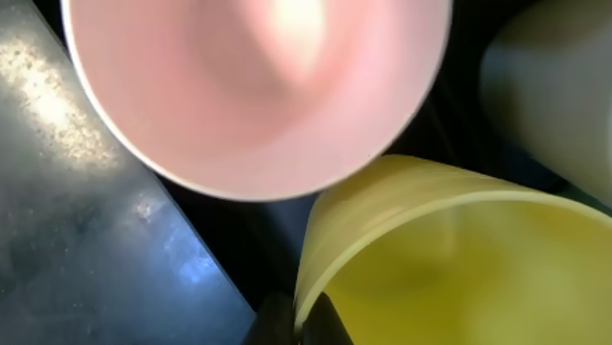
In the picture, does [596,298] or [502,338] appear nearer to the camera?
[596,298]

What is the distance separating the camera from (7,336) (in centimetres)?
18.1

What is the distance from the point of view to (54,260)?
17.7 centimetres

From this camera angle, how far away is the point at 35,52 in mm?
158

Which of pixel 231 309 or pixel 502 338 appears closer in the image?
pixel 502 338

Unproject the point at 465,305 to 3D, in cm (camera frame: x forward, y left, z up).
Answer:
(15.1, -5.3, -4.5)

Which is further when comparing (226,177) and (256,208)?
(256,208)

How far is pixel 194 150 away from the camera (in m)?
0.10

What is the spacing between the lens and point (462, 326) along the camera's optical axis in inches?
5.84

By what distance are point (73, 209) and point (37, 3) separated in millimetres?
79

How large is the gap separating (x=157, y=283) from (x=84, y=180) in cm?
5.3

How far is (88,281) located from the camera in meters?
0.18

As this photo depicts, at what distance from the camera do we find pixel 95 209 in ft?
0.58

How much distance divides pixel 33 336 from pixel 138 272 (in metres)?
0.06

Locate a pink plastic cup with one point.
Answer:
(255, 54)

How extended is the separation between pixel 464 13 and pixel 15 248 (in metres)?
0.20

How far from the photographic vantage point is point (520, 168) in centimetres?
18.6

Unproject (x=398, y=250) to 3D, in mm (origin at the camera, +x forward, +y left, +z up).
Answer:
(165, -33, -29)
